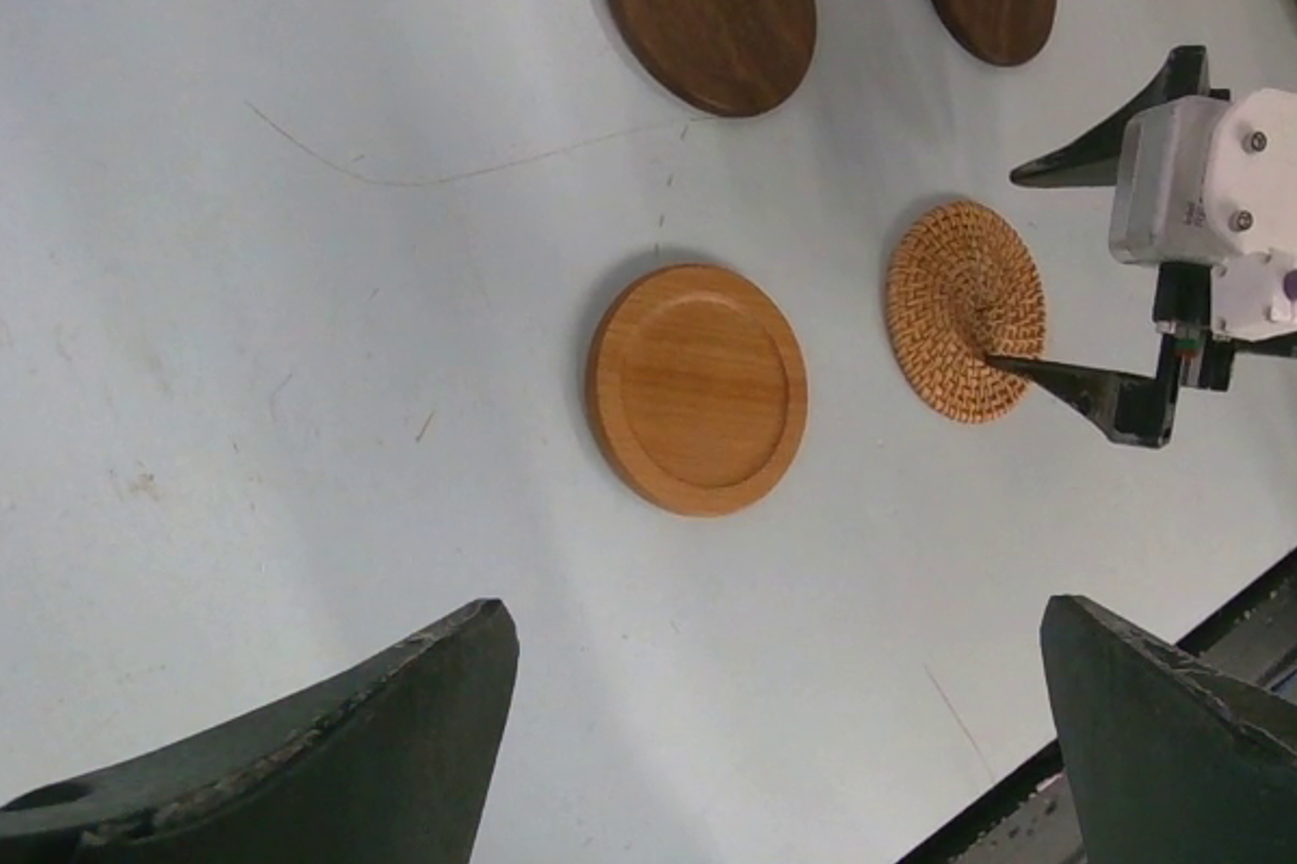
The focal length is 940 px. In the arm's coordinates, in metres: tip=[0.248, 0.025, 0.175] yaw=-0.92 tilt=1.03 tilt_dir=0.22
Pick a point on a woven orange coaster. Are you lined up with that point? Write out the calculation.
Woven orange coaster: pixel (964, 297)
Going straight down, the gripper lands at: (468, 578)
Gap right in the image ~ 0.218 m
Gap up in the image ~ 0.116 m
Image right, in the arm's axes = (cos(yaw), sin(yaw)) = (cos(-0.92), sin(-0.92)) = (0.606, -0.796)
Image up, in the arm's axes = (-sin(yaw), cos(yaw)) = (0.796, 0.606)
Move = gap right * image right + gap up * image up = 0.218 * (0.606, -0.796) + 0.116 * (0.796, 0.606) = (0.224, -0.103) m
Goal = tip + move = (0.248, 0.025) + (0.224, -0.103) = (0.472, -0.078) m
Distance to move = sqrt(0.224**2 + (-0.103)**2) = 0.247 m
Lined up (within 0.02 m)? 0.247 >= 0.02, so no
